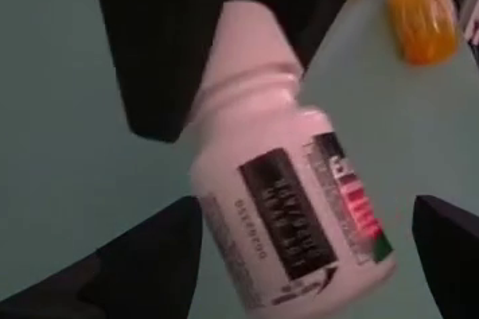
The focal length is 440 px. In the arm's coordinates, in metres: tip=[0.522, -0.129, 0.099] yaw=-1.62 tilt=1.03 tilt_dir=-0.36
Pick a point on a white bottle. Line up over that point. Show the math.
White bottle: pixel (295, 225)
Spot straight below the gripper: (310, 217)
Gap right in the image ≈ -0.012 m
Gap up in the image ≈ -0.011 m
Image right, in the arm's axes = (cos(yaw), sin(yaw)) = (cos(-1.62), sin(-1.62)) = (-0.049, -0.999)
Image up, in the arm's axes = (-sin(yaw), cos(yaw)) = (0.999, -0.049)
Move = gap right × image right + gap up × image up = -0.012 × (-0.049, -0.999) + (-0.011) × (0.999, -0.049) = (-0.010, 0.013) m
Goal = tip + move = (0.522, -0.129) + (-0.010, 0.013) = (0.512, -0.116) m
Distance to move = √((-0.010)² + 0.013²) = 0.016 m
Lined up to begin with (within 0.02 m)? 0.016 < 0.02, so yes
